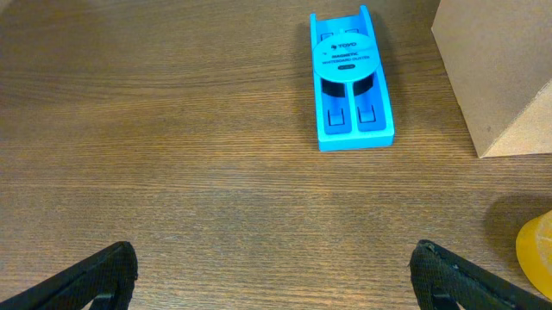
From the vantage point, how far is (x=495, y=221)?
0.549 ft

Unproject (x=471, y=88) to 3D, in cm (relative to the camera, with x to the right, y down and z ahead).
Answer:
(13.0, -4.5, 18.6)

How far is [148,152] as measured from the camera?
247 millimetres

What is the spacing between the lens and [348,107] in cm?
20.4

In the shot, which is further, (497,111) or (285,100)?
(285,100)

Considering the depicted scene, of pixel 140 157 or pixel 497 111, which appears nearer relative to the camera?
pixel 497 111

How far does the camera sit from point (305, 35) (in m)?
0.28

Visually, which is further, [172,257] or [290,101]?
[290,101]

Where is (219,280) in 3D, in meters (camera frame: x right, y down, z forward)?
(-0.038, 0.082, 0.183)

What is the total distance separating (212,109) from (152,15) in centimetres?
19.8

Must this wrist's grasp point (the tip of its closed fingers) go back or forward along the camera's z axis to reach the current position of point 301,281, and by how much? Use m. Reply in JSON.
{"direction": "forward", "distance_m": 0.078}

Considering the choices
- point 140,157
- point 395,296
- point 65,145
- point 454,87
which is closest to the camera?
point 395,296

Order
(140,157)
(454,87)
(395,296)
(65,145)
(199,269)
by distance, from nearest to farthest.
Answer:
(395,296)
(199,269)
(454,87)
(140,157)
(65,145)

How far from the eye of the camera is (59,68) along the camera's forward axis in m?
0.34

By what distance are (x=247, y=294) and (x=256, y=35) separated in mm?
245

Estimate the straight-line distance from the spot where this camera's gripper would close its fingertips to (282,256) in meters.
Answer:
0.09

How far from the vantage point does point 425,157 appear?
0.20 metres

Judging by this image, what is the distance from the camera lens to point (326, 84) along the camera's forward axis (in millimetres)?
216

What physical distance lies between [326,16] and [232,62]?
0.11 m

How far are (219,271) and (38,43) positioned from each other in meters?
0.42

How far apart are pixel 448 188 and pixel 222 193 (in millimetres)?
157

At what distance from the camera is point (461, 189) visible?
180 mm

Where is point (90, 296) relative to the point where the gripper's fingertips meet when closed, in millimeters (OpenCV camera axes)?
(-48, 3, -23)

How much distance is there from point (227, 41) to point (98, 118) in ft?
0.51

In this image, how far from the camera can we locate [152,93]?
285 mm

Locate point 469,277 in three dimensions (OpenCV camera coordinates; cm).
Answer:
(4.7, 3.0, 6.8)

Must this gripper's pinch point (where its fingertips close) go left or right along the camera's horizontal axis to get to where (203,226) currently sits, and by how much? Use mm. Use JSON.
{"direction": "left", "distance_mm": 52}
